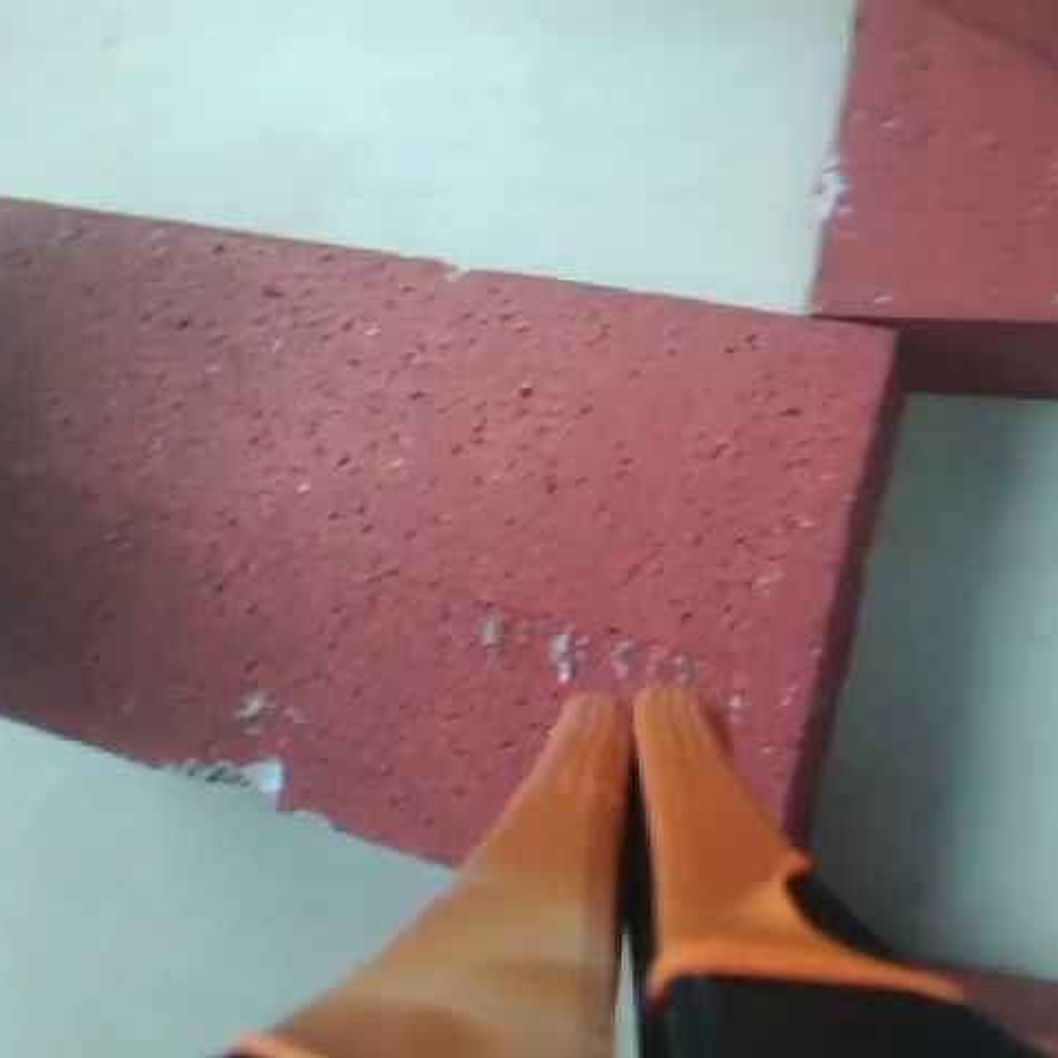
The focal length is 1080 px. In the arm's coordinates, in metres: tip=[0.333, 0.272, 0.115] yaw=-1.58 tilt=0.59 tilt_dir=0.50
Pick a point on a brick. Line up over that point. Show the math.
Brick: pixel (316, 508)
Where the gripper would land: (765, 724)
Offset right in the image ≈ -0.092 m
Offset up in the image ≈ 0.040 m
Image right, in the arm's axes = (cos(yaw), sin(yaw)) = (cos(-1.58), sin(-1.58)) = (-0.009, -1.000)
Image up, in the arm's axes = (-sin(yaw), cos(yaw)) = (1.000, -0.009)
Move = offset right × image right + offset up × image up = -0.092 × (-0.009, -1.000) + 0.040 × (1.000, -0.009) = (0.041, 0.092) m
New position = tip + move = (0.333, 0.272) + (0.041, 0.092) = (0.374, 0.364) m
Distance to move = √(0.041² + 0.092²) = 0.101 m
Already lined up (within 0.02 m)? 0.101 ≥ 0.02, so no
